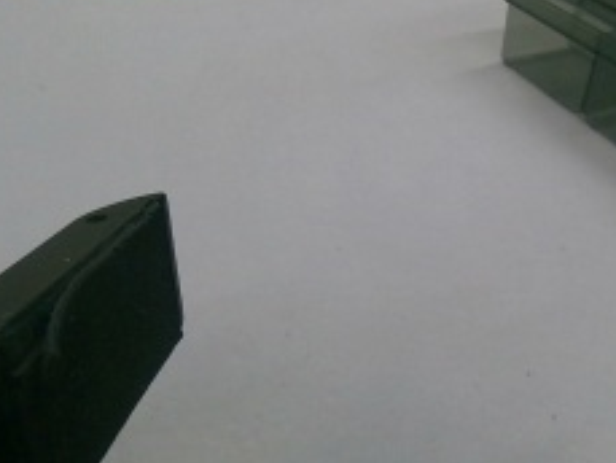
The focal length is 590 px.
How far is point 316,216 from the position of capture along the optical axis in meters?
0.203

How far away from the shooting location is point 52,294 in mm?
68

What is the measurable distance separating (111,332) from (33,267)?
0.039ft

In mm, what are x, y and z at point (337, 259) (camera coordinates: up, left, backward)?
(-9, -10, -187)

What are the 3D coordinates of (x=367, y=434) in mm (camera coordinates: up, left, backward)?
(-49, -15, -142)

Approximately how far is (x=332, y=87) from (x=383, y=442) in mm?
175

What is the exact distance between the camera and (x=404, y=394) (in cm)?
14.9

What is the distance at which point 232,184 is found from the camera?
8.61 inches

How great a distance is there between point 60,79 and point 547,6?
22.0 centimetres

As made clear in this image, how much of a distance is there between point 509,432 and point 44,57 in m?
0.270

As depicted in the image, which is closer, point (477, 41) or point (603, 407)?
point (603, 407)

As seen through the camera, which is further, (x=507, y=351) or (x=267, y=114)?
(x=267, y=114)

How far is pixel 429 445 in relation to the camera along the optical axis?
0.455ft

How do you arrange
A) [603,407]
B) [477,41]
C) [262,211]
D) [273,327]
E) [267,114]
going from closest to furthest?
[603,407] → [273,327] → [262,211] → [267,114] → [477,41]

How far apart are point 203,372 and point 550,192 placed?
135mm

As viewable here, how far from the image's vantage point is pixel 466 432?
14.0cm

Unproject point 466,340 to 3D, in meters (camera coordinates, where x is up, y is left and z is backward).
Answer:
(-0.031, -0.045, -0.160)

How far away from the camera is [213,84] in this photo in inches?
10.79

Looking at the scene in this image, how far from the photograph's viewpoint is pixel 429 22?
1.064 ft

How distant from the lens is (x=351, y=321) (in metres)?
0.168

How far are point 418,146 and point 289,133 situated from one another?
53 mm

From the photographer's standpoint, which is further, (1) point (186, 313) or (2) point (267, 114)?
(2) point (267, 114)

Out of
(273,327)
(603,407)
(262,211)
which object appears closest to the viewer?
(603,407)
